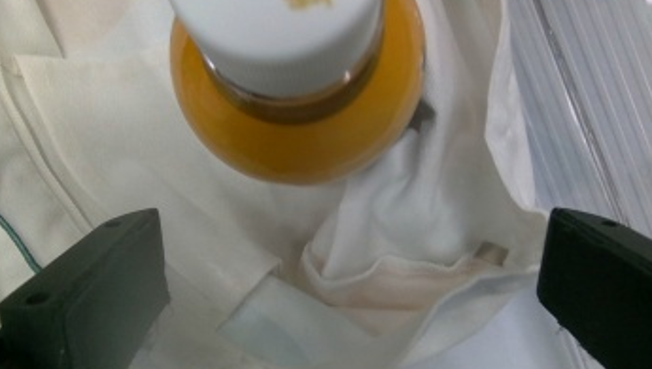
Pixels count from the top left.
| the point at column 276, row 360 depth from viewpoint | 15.7 centimetres |
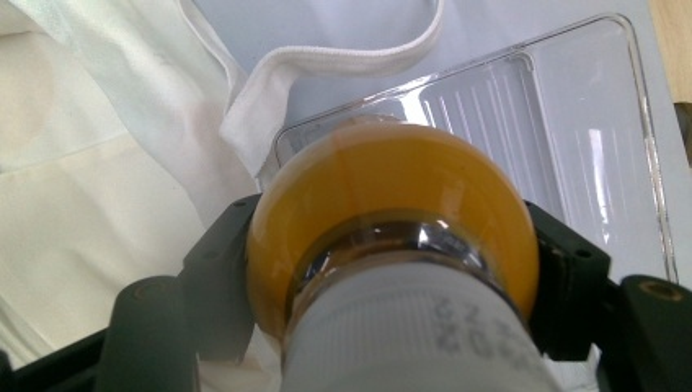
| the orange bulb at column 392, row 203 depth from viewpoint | 7.2 centimetres |
